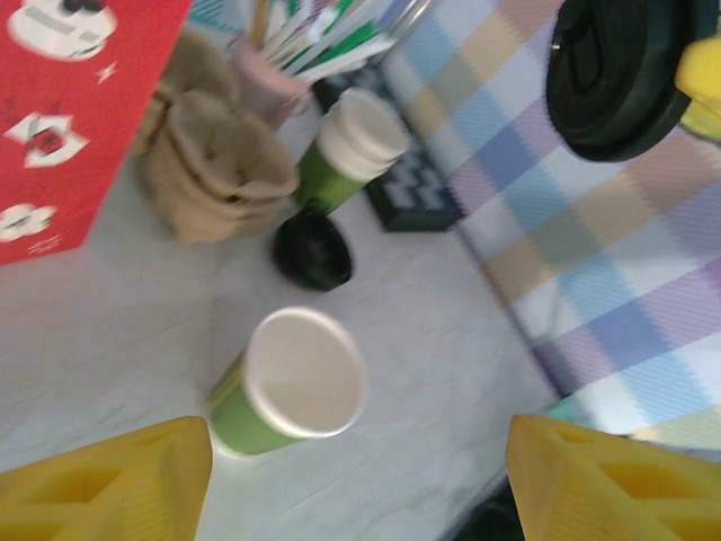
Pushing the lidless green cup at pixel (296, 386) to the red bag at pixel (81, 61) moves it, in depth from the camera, closer
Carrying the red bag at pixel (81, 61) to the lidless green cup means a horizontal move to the right in the frame.
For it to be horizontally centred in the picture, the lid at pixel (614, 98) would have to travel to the left.
